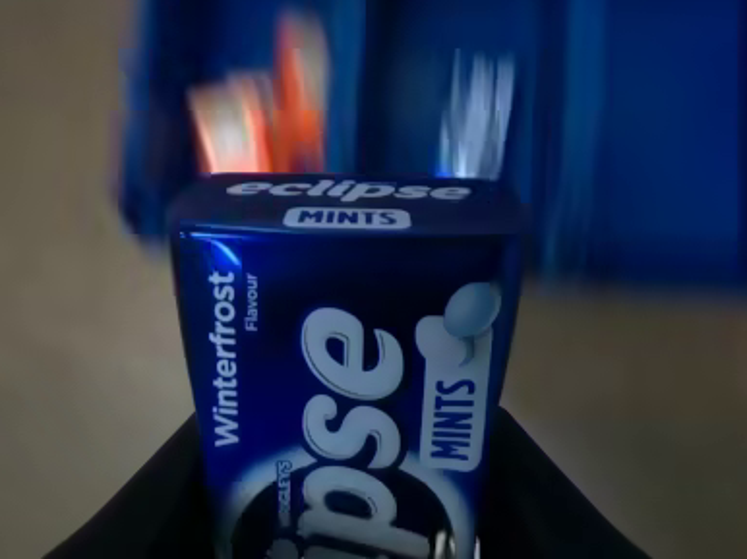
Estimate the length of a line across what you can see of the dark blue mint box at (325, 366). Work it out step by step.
Real span ~ 3.1 cm
Edge pixels: (188, 366), (504, 366)
Span in pixels = 504 - 188 = 316 px
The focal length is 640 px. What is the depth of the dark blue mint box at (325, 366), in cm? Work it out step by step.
Depth = focal length * real span / span in pixels = 640 * 3.1 / 316 = 6.3 cm
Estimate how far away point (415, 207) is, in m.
0.062
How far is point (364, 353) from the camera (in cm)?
6.1
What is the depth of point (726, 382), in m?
0.298
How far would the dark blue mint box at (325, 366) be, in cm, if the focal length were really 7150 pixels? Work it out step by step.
Depth = focal length * real span / span in pixels = 7150 * 3.1 / 316 = 70.1 cm
